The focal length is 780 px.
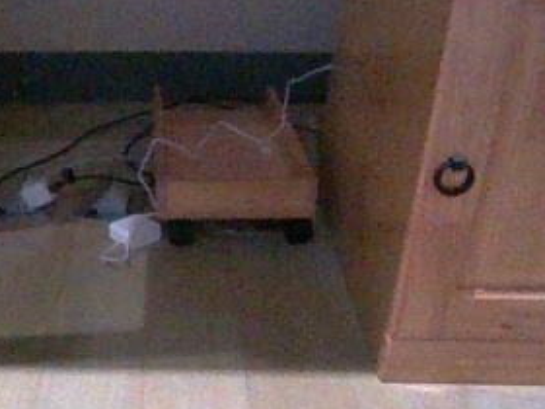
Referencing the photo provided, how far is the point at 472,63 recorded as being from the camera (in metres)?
0.827

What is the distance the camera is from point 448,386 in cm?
98.5

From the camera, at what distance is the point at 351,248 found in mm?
1161

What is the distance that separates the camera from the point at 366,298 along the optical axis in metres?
1.068

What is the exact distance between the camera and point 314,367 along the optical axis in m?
0.994

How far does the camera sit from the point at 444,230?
35.61 inches

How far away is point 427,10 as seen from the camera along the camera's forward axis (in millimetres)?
887

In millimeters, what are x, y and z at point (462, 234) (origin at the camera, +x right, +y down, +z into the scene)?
(208, 36, 909)

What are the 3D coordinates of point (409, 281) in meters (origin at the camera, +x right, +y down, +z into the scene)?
(0.155, 0.091, 0.927)

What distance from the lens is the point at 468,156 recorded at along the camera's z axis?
2.858ft

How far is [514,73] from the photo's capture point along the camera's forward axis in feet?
2.732
